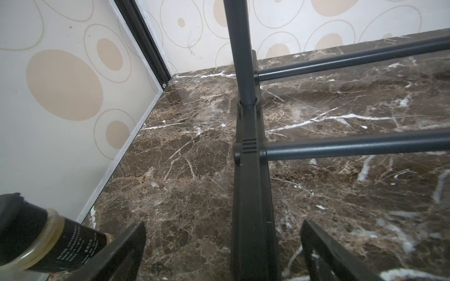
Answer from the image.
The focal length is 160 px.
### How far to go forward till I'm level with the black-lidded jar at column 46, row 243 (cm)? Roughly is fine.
1 centimetre.

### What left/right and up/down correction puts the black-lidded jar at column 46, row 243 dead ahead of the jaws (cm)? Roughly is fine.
13 centimetres to the left, 3 centimetres down.

